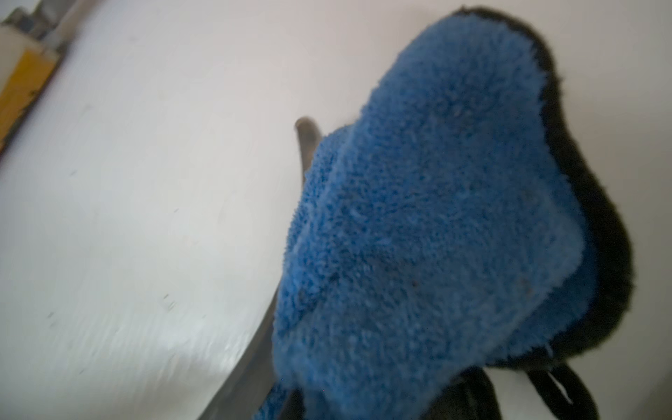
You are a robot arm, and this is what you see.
Distance of point [104, 180] from the lens? Tell me briefly.
Answer: 12.5 cm from the camera.
Point [178, 37] is how far from the camera? Tell me briefly.
Answer: The depth is 13.0 cm.
What's the camera's distance to point [225, 92]? Tell me briefly.
Answer: 12.5 cm from the camera.
Range to point [612, 14]? Tell me briefly.
Answer: It's roughly 12.1 cm from the lens.
Tell me how far into the scene point [300, 79] sits, measured from the camera. Tell me briefly.
Answer: 12.4 cm, roughly.
Work out how far point [207, 376] is from the camera's viewpoint. Tell me briefly.
Answer: That's 11.3 cm.
I'd like the distance from the camera to point [587, 46]. Tell me briefly.
Answer: Approximately 12.0 cm.
